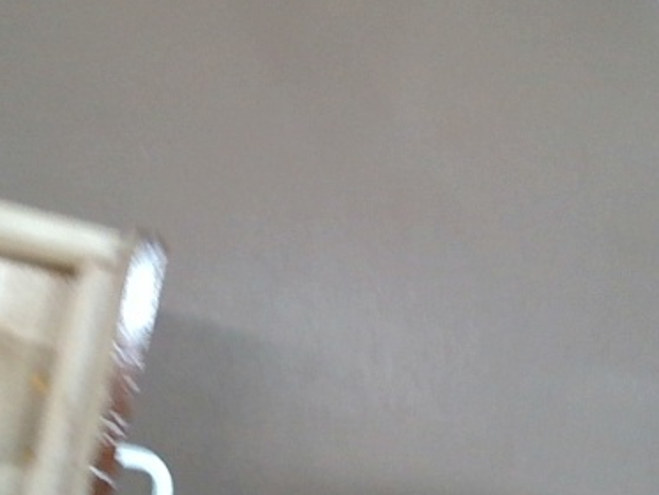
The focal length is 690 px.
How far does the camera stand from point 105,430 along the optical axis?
0.725 feet

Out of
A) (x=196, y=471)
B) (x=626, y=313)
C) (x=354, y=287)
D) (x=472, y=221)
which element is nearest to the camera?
(x=196, y=471)

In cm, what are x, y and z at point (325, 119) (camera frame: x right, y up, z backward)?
(-0.3, 8.6, -47.3)

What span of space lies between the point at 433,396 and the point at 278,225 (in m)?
0.162

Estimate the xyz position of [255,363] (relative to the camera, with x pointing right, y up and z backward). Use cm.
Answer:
(-4.8, -7.4, -43.1)

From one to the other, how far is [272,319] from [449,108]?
20.4 centimetres

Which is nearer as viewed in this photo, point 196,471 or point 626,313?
point 196,471

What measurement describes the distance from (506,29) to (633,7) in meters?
0.132

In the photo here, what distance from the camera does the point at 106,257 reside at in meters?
0.247

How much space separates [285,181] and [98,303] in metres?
0.223

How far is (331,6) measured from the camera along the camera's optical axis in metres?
0.486

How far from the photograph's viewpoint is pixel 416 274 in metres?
0.485

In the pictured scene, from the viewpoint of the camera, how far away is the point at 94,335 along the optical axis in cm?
24.4

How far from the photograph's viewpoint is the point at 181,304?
417 mm

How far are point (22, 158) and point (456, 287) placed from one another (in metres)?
0.301

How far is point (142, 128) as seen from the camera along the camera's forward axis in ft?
1.383

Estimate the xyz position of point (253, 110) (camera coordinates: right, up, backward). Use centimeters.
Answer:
(-5.0, 8.9, -45.3)

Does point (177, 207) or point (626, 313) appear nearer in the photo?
point (177, 207)

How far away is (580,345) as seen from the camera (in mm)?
537

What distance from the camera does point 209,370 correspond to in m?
0.418

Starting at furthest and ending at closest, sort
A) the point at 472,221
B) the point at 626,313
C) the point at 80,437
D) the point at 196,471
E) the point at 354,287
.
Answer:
the point at 626,313, the point at 472,221, the point at 354,287, the point at 196,471, the point at 80,437

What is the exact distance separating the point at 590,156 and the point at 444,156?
135 millimetres

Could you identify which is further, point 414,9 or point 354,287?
point 414,9
